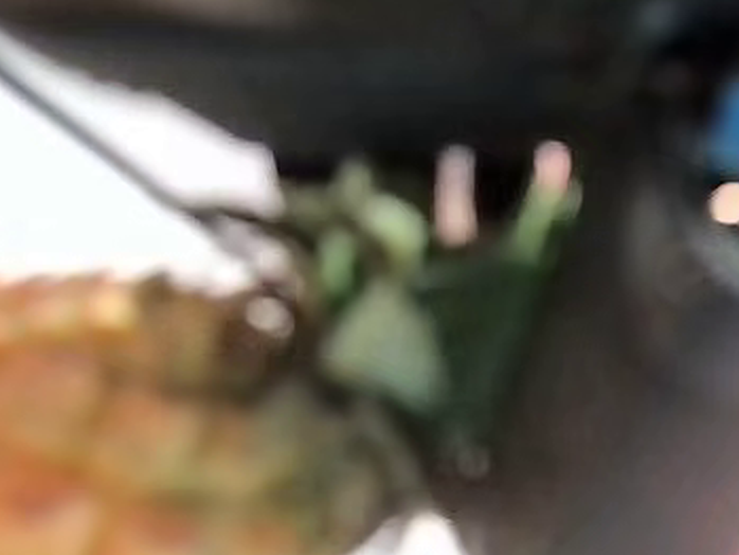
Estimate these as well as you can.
Comparing the surface at (x=233, y=287) and the surface at (x=723, y=484), the more distant object is the surface at (x=233, y=287).
From where the picture was taken, the surface at (x=223, y=312) is about 3.1 inches away.
The surface at (x=375, y=539) appears at a camera distance of 2.7 inches.
In the real scene, the surface at (x=62, y=498) and the surface at (x=723, y=484) are separated by 2.3 inches, point to point.
Straight-line distance, the surface at (x=293, y=238) to the surface at (x=233, y=287): 0.4 inches.
The 3D distance between the surface at (x=375, y=539) and the surface at (x=223, y=312) comes to 1.2 inches.
The distance from the camera to the surface at (x=229, y=380) is 2.9 inches.
The depth at the surface at (x=293, y=238) is 3.2 inches.
